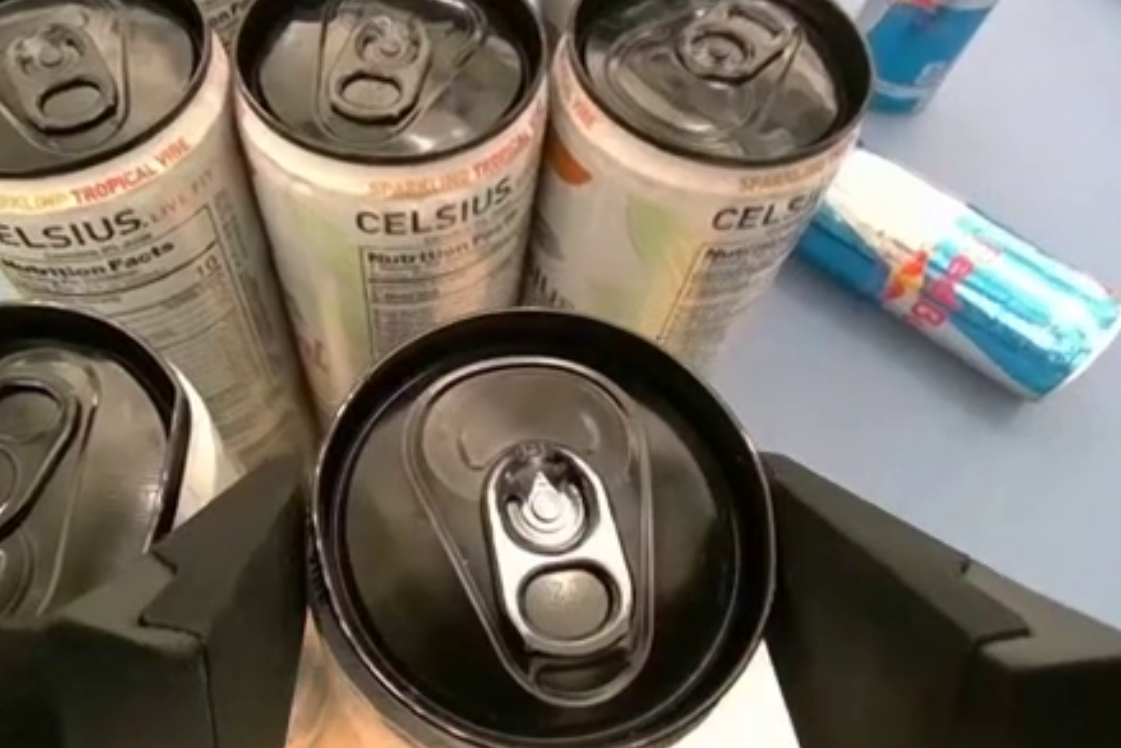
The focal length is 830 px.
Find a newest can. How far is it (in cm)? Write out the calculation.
Location: (711, 57)
Opposite edges: (555, 97), (819, 200)
Span in pixels = √((819 − 555)² + (200 − 97)²) = 283 px
Actual span ≈ 4.9 cm
Distance from the camera = focal length × actual span ÷ span in pixels = 830 × 4.9 ÷ 283 = 14.4 cm
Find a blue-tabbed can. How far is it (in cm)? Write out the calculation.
Location: (902, 243)
Opposite edges: (930, 335), (995, 225)
Span in pixels = √((995 − 930)² + (335 − 225)²) = 128 px
Actual span ≈ 4.7 cm
Distance from the camera = focal length × actual span ÷ span in pixels = 830 × 4.7 ÷ 128 = 30.5 cm
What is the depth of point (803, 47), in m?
0.148
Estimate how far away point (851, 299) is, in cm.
35.6
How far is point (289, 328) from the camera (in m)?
0.202
